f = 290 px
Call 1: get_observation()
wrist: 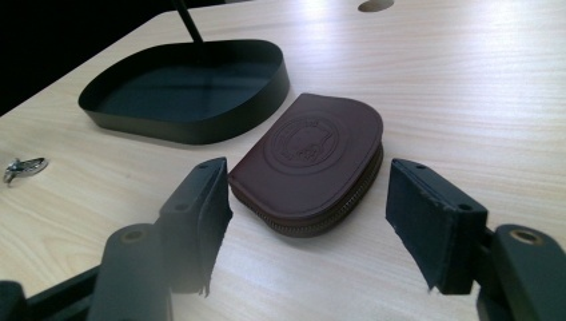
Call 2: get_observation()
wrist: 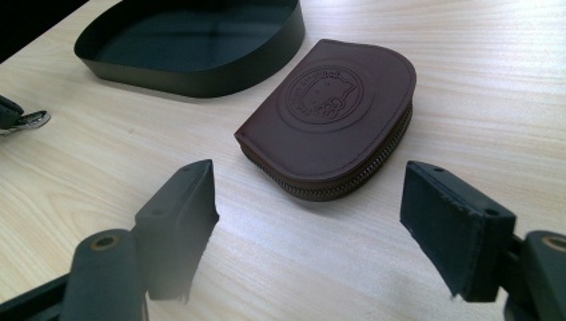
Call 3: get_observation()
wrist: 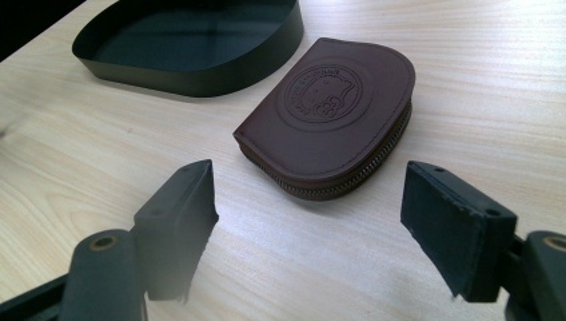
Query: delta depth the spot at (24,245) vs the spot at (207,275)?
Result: 51 millimetres
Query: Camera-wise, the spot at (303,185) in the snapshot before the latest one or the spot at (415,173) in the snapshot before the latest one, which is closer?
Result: The spot at (415,173) in the snapshot before the latest one
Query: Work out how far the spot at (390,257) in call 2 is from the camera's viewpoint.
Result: 142 millimetres
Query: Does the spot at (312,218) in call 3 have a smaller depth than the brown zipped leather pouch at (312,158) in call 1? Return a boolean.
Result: True
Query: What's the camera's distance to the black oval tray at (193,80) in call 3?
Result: 244 millimetres
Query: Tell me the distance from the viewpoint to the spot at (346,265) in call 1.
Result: 166 millimetres
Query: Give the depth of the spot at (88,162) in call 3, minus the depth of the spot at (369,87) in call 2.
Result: 78 millimetres
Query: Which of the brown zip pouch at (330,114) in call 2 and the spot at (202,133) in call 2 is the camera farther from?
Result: The spot at (202,133) in call 2
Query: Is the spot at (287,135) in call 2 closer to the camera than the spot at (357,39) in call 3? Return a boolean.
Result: True
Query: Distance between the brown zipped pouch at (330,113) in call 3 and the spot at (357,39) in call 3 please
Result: 119 millimetres
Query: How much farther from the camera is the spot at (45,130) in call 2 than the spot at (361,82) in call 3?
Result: 129 millimetres
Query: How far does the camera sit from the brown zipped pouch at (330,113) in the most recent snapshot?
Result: 169 millimetres
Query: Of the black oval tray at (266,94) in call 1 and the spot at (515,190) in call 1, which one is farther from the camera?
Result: The black oval tray at (266,94) in call 1
